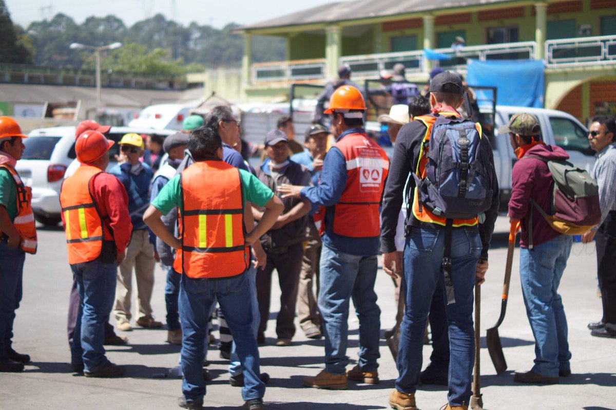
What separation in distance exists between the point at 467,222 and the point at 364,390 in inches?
67.2

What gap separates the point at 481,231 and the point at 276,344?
3018mm

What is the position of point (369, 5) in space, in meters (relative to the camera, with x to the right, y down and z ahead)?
(3.12, -10.04, 39.09)

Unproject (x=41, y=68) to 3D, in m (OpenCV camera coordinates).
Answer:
(-20.57, -10.51, 59.75)

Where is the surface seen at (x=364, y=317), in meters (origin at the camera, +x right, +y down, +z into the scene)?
(0.44, 0.88, 6.05)

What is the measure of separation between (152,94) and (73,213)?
6087cm

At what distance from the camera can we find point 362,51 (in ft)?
134

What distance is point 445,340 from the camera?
5941 mm

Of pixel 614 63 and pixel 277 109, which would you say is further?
pixel 614 63

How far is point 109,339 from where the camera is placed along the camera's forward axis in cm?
736

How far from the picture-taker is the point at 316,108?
1260 centimetres

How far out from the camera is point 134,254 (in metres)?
8.26

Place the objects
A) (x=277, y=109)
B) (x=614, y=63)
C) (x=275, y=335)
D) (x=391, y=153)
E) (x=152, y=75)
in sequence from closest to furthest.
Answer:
(x=275, y=335) → (x=391, y=153) → (x=277, y=109) → (x=614, y=63) → (x=152, y=75)

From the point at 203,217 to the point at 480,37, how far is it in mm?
31797

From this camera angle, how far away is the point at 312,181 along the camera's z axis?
29.3 feet

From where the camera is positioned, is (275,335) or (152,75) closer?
(275,335)

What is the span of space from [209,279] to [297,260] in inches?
101

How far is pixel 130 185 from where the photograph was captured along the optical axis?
8.16 metres

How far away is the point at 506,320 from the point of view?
835cm

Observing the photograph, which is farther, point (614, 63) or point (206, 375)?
point (614, 63)

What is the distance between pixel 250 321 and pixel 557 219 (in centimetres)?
248

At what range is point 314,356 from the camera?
7.00 metres

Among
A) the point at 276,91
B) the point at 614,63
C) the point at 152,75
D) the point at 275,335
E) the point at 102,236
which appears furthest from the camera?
the point at 152,75
